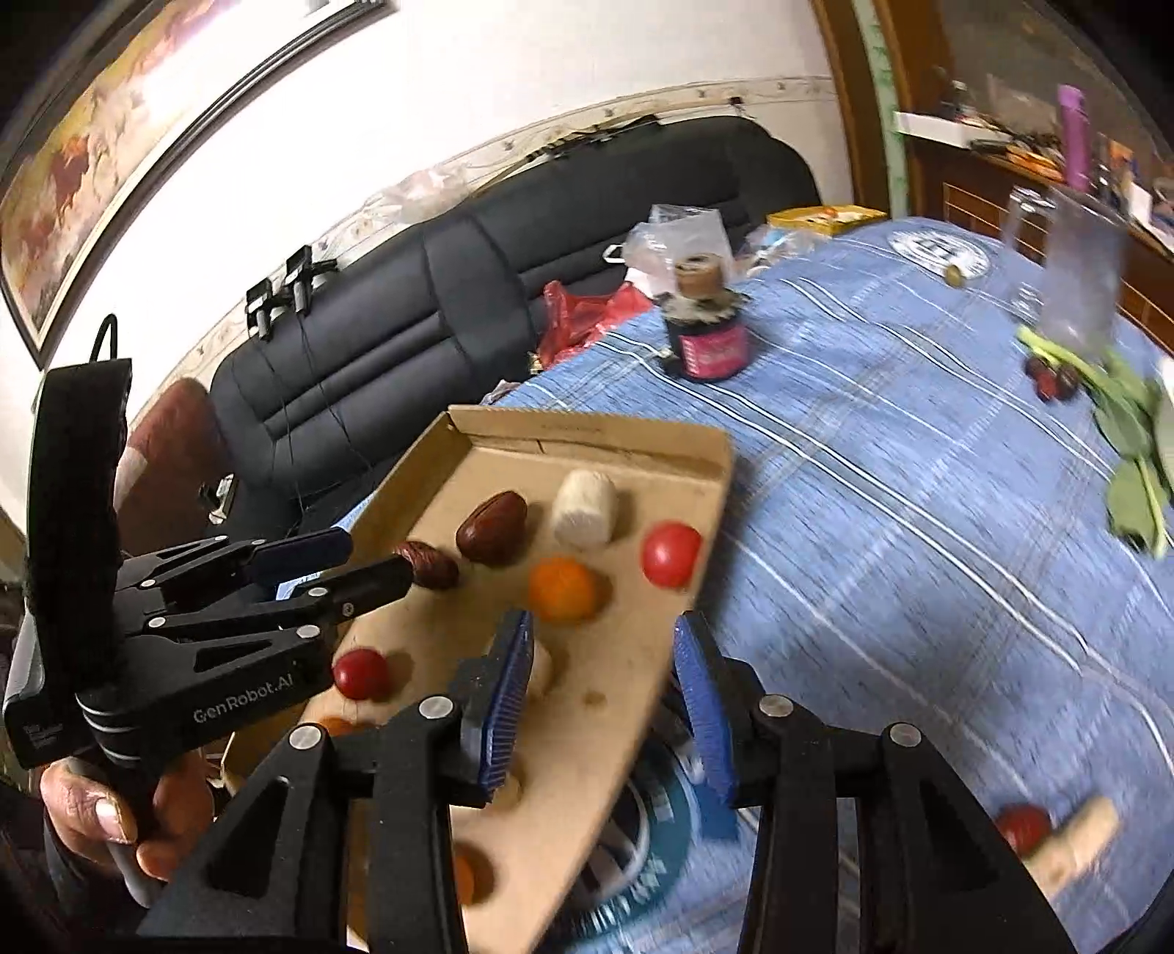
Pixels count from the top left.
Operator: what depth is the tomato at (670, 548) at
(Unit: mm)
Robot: 203 mm
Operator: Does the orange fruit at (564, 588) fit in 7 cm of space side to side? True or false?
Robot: True
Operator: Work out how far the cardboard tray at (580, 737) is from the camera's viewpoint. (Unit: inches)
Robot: 7.1 in
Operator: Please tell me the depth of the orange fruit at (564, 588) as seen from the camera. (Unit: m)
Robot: 0.204 m
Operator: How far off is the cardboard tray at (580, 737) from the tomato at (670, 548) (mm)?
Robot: 95 mm
